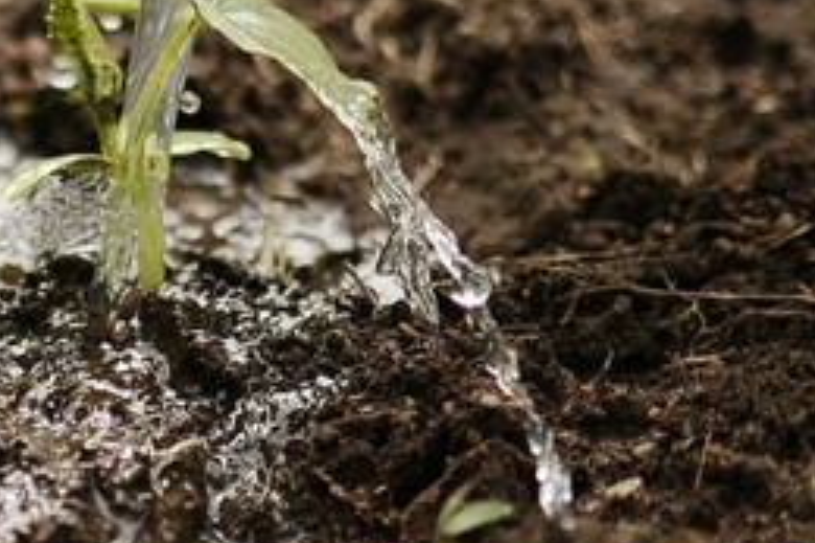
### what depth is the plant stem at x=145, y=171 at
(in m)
0.761 m.

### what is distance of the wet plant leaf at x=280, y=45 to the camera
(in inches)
28.5 in.

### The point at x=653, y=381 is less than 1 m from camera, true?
Yes.

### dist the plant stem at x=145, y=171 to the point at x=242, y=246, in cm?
7.7 cm.

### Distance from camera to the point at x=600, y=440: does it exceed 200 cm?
No.

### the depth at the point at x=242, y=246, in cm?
83.1 cm.

